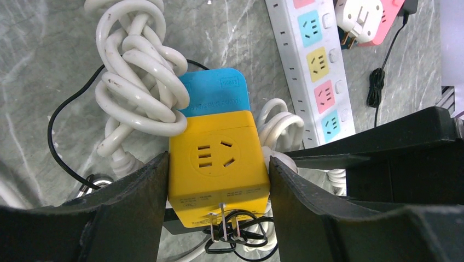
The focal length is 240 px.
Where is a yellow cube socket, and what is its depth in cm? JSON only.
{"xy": [218, 173], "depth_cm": 13.7}
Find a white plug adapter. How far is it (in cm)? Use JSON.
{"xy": [358, 13], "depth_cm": 28.7}
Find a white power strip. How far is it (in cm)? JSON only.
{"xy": [303, 22], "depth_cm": 25.9}
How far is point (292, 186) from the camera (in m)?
0.10
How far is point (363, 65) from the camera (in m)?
0.38
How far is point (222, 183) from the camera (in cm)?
13.3
